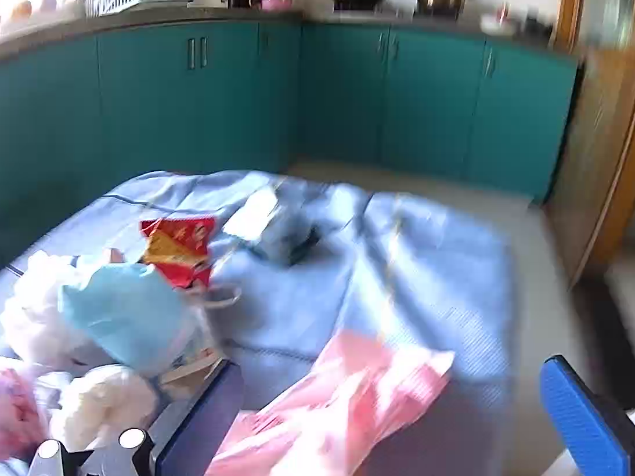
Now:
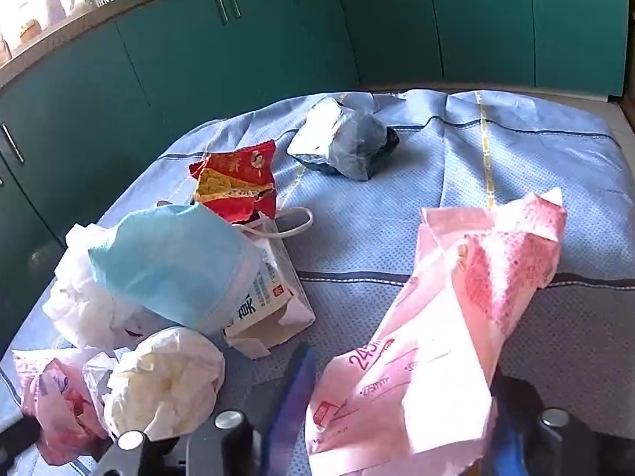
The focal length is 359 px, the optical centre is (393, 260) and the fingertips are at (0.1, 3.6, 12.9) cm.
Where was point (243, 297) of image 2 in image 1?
[178, 352]
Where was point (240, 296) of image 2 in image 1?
[176, 351]
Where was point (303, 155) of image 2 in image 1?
[239, 237]
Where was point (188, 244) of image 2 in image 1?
[144, 302]
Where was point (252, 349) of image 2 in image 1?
[181, 395]
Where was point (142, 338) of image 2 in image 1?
[87, 368]
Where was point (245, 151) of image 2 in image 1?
[191, 222]
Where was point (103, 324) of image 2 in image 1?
[54, 348]
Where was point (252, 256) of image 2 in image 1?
[190, 321]
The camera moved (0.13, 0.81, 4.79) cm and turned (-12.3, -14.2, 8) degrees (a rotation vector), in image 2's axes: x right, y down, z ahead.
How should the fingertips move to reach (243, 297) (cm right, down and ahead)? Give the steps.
Same point in image 1: (178, 352)
Lens distortion: too large to triangulate
Depth ≈ 16.2 cm
Right of the camera ≈ -7.3 cm
Down from the camera ≈ 1.8 cm
Offset = (right, down, depth) − fingertips = (-7.3, 1.8, 16.2) − (0.1, 3.6, 12.9) = (-7.4, -1.8, 3.3) cm
Between the fingers? no
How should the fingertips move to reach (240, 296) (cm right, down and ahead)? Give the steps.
Same point in image 1: (176, 351)
Lens distortion: too large to triangulate
Depth ≈ 16.1 cm
Right of the camera ≈ -7.4 cm
Down from the camera ≈ 1.7 cm
Offset = (right, down, depth) − fingertips = (-7.4, 1.7, 16.1) − (0.1, 3.6, 12.9) = (-7.5, -1.9, 3.2) cm
Between the fingers? no
